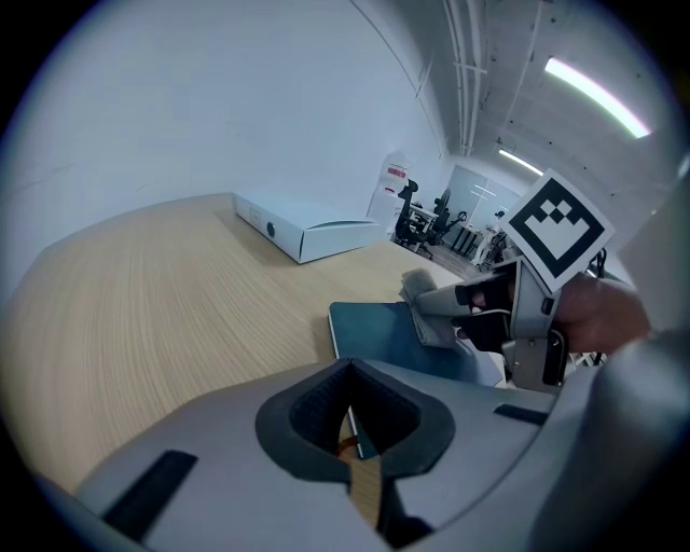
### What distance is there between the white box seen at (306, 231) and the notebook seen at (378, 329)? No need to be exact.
Around 165 mm, point to point.

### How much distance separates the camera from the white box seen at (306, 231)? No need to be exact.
Approximately 229 mm.

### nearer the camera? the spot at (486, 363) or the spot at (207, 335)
Closer: the spot at (207, 335)

